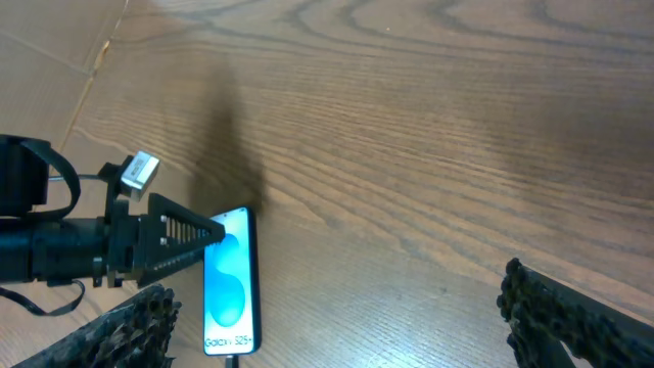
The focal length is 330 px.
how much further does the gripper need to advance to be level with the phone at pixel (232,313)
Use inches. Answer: 7.6
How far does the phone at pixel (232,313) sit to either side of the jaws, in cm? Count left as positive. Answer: 10.0
